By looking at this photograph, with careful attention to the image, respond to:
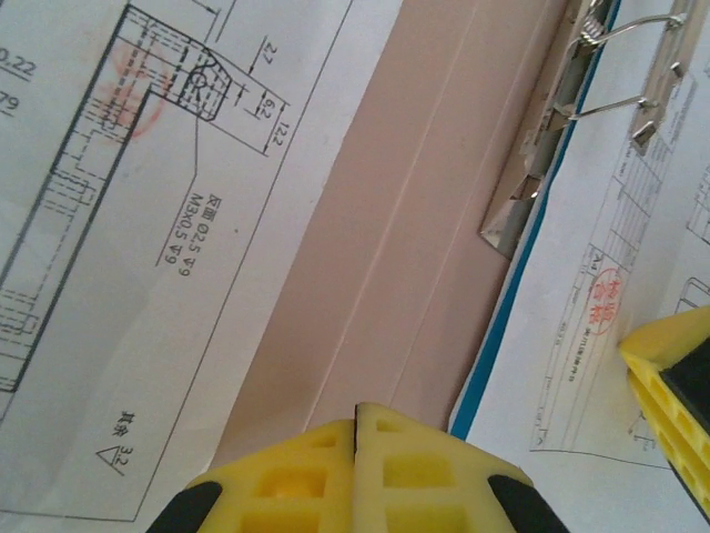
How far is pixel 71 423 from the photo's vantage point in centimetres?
8.3

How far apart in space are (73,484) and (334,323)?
63 mm

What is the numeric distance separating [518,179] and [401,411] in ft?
0.240

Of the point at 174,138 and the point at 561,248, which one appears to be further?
the point at 561,248

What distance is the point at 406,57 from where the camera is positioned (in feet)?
0.349

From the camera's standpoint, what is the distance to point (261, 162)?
9.3 centimetres

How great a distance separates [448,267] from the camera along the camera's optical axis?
0.400 ft

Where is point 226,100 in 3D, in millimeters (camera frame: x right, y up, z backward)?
(-25, 34, -88)

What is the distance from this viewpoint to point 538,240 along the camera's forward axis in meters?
0.135

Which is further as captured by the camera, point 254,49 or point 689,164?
point 689,164

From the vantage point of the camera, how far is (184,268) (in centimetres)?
8.9

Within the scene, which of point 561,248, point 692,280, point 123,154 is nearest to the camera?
point 123,154

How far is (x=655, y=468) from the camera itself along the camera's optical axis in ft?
0.623

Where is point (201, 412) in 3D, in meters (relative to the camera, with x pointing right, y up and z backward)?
(-0.032, -0.032, -0.095)

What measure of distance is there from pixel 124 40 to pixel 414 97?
0.212 feet

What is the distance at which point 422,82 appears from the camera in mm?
109

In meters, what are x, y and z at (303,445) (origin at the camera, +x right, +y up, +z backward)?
(-0.008, -0.031, -0.075)

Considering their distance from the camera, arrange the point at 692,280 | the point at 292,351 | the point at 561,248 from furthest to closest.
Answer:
the point at 692,280
the point at 561,248
the point at 292,351

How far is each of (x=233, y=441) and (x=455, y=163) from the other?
89 millimetres

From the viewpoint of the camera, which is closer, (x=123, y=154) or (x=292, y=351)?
(x=123, y=154)

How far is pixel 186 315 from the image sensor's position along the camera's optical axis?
91mm

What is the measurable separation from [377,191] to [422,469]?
2.52 inches

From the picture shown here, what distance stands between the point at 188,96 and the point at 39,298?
4.7 cm
